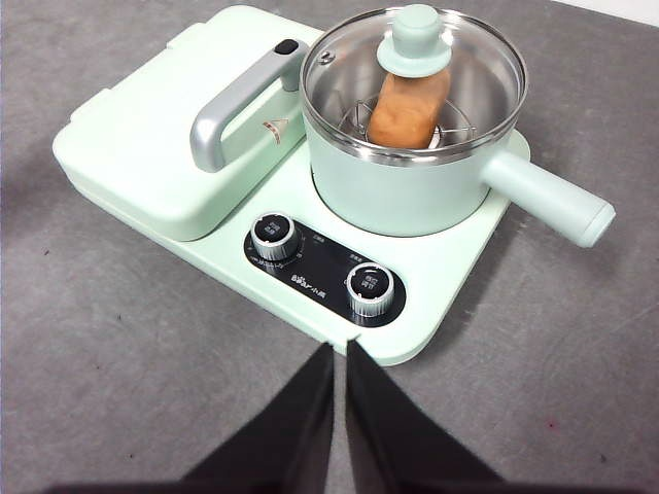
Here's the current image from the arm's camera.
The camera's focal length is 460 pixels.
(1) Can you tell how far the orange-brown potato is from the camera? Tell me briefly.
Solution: The estimated depth of the orange-brown potato from the camera is 325 mm.
